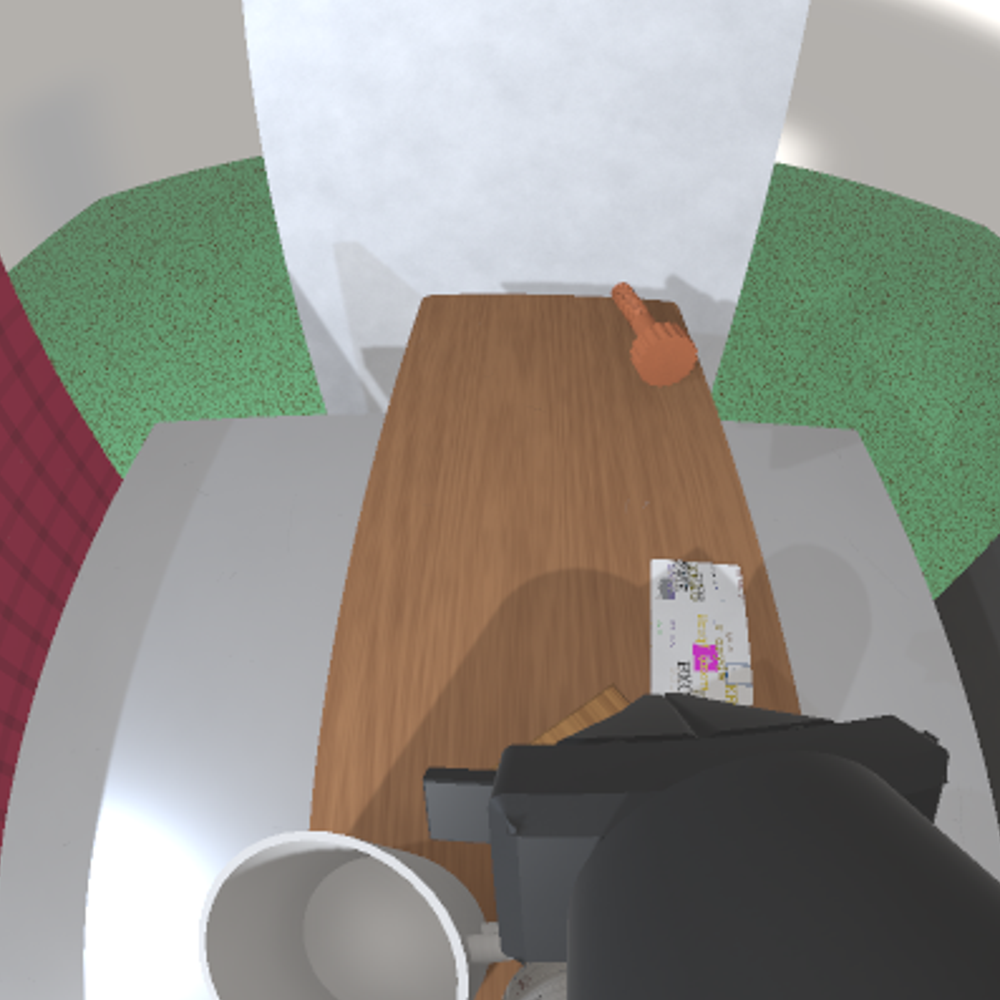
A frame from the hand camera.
the card located at (701, 630) lateral side relative to the gripper: right
the bolt located at (658, 346) separation from fingertips: 292 mm
closest to end effector among pixel (698, 613) and the mug located at (343, 958): pixel (698, 613)
fingertip-to-pixel (356, 542) lateral offset: left: 150 mm
sideways alignment to pixel (885, 628): right: 166 mm
the card located at (701, 630) depth along approach from fingertips: 137 mm
camera-to-pixel (356, 542) distance: 303 mm
